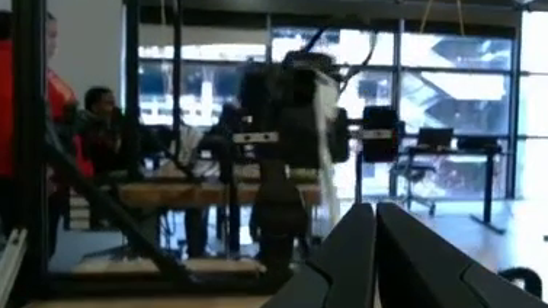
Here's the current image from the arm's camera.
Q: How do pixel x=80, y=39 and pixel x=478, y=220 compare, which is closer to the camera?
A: pixel x=80, y=39
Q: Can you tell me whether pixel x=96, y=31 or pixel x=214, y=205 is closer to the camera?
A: pixel x=214, y=205
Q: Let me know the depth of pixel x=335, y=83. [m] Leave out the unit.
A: 0.55
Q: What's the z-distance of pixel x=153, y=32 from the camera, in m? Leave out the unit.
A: 3.93
